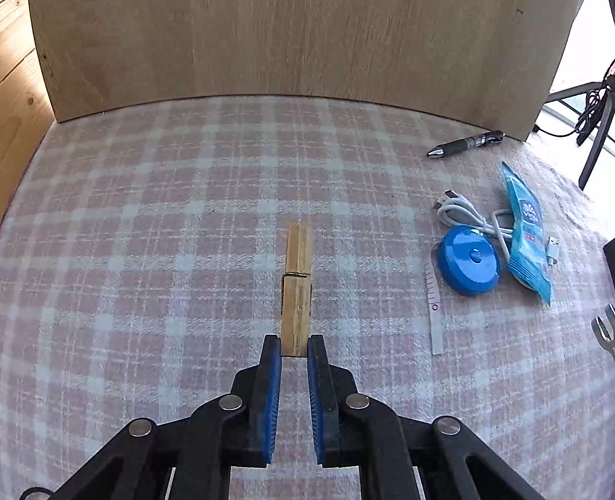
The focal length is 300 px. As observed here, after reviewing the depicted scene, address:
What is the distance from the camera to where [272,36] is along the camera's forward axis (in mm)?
225

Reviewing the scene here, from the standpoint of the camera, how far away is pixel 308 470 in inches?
4.79

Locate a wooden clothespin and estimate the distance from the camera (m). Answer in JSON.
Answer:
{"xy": [297, 287], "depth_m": 0.132}

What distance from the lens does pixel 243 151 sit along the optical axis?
209mm

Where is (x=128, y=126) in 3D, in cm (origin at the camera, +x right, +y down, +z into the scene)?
(-15.7, -11.3, 21.2)

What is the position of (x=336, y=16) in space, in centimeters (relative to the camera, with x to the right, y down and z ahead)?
(2.9, -21.9, 21.2)

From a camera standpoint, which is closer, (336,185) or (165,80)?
(336,185)

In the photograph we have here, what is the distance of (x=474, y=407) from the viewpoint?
0.474ft

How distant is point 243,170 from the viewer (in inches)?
7.89

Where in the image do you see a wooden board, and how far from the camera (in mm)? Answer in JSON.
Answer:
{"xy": [300, 22], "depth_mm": 215}

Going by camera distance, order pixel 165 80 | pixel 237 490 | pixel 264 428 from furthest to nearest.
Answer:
1. pixel 165 80
2. pixel 237 490
3. pixel 264 428

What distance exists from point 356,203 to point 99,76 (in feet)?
0.947

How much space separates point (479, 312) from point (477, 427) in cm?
7.7

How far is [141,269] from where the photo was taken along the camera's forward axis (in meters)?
0.159

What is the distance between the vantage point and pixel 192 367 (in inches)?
5.46

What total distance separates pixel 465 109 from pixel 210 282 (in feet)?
1.104

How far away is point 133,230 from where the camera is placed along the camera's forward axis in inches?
6.67

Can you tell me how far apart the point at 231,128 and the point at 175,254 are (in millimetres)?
116

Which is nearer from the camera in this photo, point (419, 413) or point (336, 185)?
point (419, 413)
